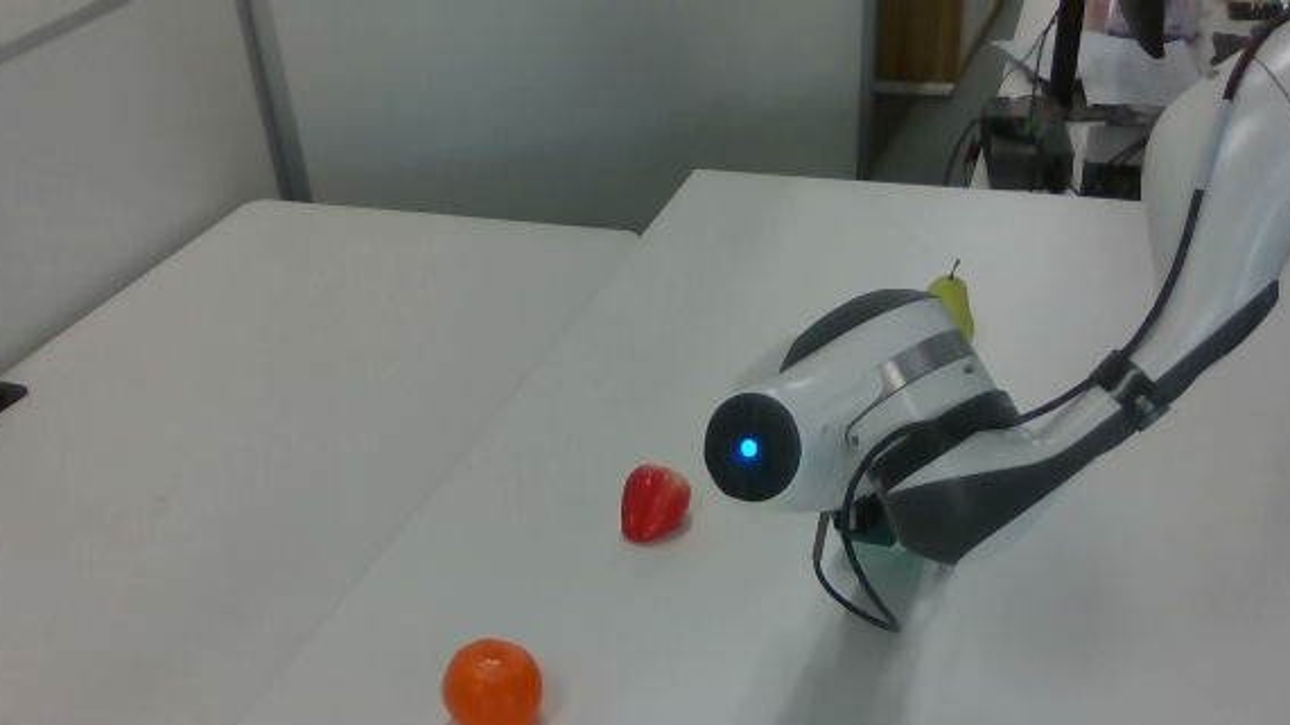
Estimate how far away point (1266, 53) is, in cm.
76.3
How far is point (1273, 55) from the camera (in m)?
0.759
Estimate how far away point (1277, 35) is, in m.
0.769
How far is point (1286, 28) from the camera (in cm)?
76.9
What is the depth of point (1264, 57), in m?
0.762
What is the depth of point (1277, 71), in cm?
75.3
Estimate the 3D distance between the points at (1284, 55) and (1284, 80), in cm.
1.7
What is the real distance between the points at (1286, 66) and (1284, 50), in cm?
1.2
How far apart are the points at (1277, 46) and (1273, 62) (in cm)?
1.2
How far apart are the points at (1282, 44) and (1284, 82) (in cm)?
2.8
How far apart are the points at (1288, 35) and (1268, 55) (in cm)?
1.6
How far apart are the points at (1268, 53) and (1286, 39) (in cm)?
1.1
